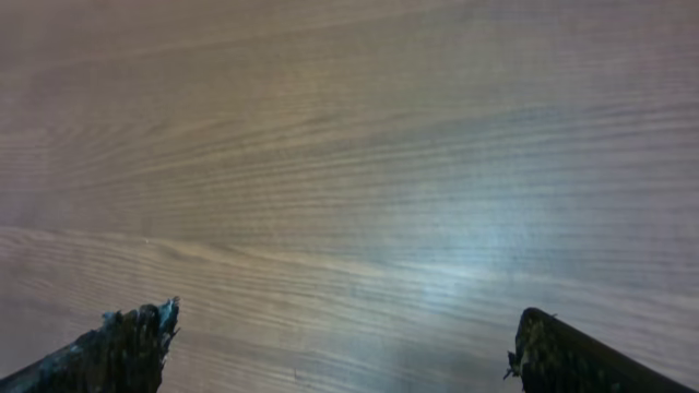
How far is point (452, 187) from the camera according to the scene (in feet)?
0.849

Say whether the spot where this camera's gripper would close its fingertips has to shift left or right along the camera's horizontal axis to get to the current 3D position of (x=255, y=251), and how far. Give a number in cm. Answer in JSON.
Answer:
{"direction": "left", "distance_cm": 7.5}

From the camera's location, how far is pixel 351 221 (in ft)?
0.903

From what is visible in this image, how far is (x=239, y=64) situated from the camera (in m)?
0.358

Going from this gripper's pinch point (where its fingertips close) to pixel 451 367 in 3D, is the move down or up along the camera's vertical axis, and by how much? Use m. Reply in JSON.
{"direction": "down", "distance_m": 0.077}

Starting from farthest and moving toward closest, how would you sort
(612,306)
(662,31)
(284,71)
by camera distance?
(284,71) → (662,31) → (612,306)

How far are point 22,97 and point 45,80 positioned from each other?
0.133ft

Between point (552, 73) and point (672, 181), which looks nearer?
point (672, 181)

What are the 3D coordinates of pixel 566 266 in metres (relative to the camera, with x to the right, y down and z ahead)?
(0.139, 0.046, 0.223)

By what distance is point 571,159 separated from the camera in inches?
9.40

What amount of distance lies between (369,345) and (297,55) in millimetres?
263

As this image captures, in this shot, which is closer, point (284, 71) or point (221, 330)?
point (221, 330)

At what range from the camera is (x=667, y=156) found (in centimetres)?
22.2

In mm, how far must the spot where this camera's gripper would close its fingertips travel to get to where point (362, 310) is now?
167

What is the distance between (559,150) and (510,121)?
39 millimetres

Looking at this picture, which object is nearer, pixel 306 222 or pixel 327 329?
pixel 327 329

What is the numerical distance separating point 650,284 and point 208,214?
1.069ft

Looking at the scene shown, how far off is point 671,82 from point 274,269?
0.309 m

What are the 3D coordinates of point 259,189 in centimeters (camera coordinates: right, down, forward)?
(-7.6, -0.4, 30.9)

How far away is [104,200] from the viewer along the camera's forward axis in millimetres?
364

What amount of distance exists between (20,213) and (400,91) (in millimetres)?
442

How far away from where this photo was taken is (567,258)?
224mm

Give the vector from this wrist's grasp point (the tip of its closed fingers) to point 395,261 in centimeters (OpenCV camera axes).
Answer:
(3.6, 1.4, 16.2)

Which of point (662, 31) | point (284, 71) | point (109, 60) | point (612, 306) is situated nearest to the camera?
point (612, 306)

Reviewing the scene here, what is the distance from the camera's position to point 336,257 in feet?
0.889

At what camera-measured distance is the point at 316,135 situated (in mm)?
306

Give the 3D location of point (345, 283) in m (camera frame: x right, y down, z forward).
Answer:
(0.000, 0.066, 0.263)
